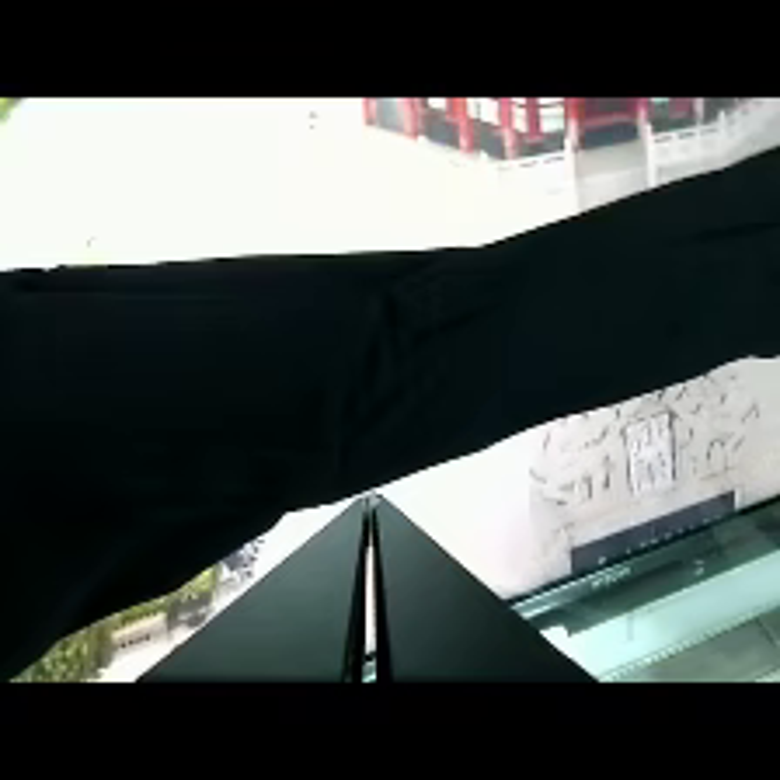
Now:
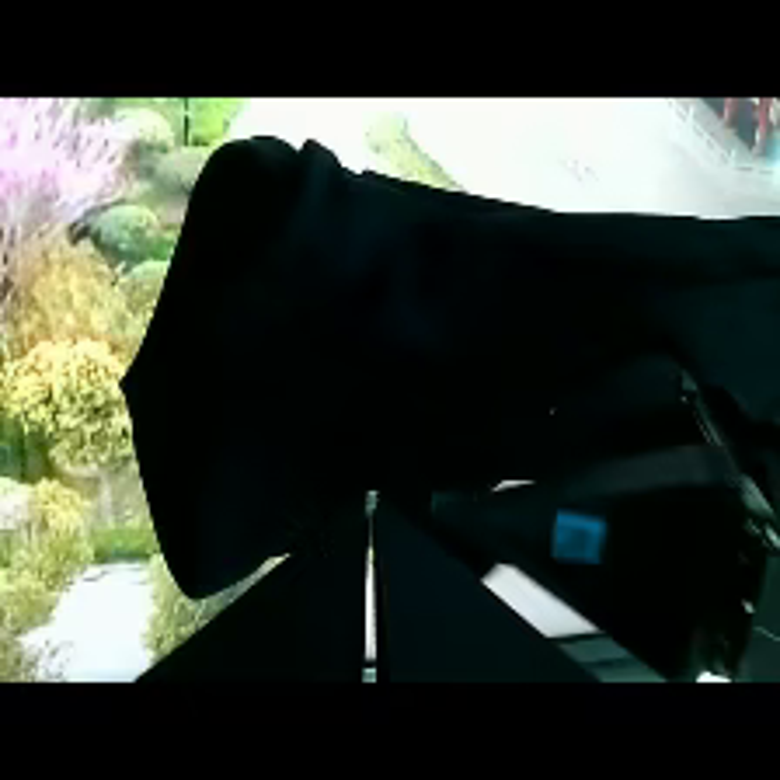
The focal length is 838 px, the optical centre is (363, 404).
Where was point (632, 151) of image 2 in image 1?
[347, 177]
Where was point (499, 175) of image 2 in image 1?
[218, 244]
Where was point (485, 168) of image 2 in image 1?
[201, 243]
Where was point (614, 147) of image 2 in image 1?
[327, 180]
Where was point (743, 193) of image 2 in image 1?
[481, 175]
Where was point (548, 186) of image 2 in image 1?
[272, 237]
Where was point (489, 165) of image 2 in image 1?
[204, 238]
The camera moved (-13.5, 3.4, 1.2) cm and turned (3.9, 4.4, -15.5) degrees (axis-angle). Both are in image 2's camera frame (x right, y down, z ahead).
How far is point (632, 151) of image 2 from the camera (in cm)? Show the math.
Same point in image 1: (347, 177)
Lens distortion: small
Without the rotation = (347, 177) rotated by (-3.9, -4.4, 15.5) degrees = (337, 232)
Shift in x = 337 - 632 = -295 px
Pixels from centre = 337 - 363 = -26 px
Depth = (focal length × move right - pixels from centre × move ahead) / shift = (838 × (-13.5) - (-26) × 1.2) / (-295) = (-11313 - (-31.2)) / (-295) = -11281.8 / (-295) = 38.2 cm
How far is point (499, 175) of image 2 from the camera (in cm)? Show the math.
Same point in image 1: (218, 244)
Lens distortion: small
Without the rotation = (218, 244) rotated by (-3.9, -4.4, 15.5) degrees = (195, 258)
Shift in x = 195 - 499 = -304 px
Pixels from centre = 195 - 363 = -168 px
Depth = (focal length × move right - pixels from centre × move ahead) / shift = (838 × (-13.5) - (-168) × 1.2) / (-304) = (-11313 - (-201.6)) / (-304) = -11111.4 / (-304) = 36.6 cm
